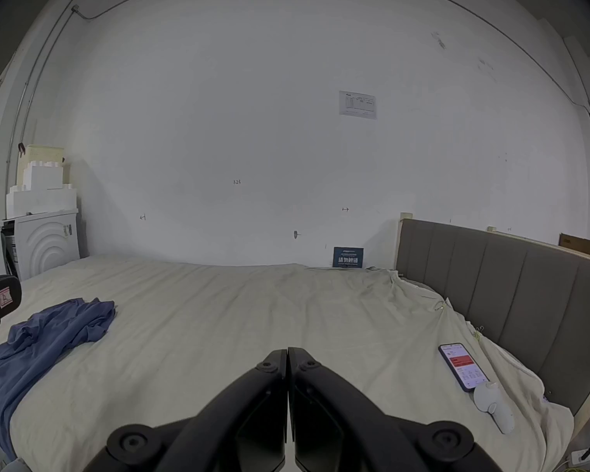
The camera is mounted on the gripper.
depth at the point at (187,189):
1182 mm
the point at (432,313) distance to camera:
600 mm
the point at (396,416) depth value:
268 mm
camera-to-point at (469,141) distance:
1151 mm
the point at (133,91) z distance from camera:
1062 mm
the point at (304,111) z-depth:
1141 mm
measured depth of the point at (239,70):
1085 mm
3D distance between the point at (133,91) and the point at (396,416):
2035 mm
